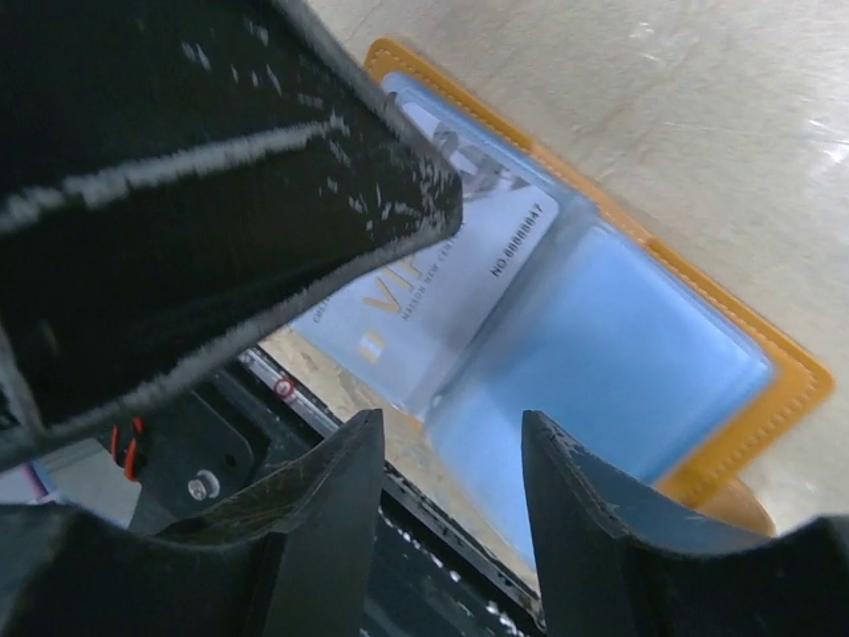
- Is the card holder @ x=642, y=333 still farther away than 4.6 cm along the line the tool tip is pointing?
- no
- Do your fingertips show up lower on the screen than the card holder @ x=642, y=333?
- yes
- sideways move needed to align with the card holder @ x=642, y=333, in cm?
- right by 5.1 cm
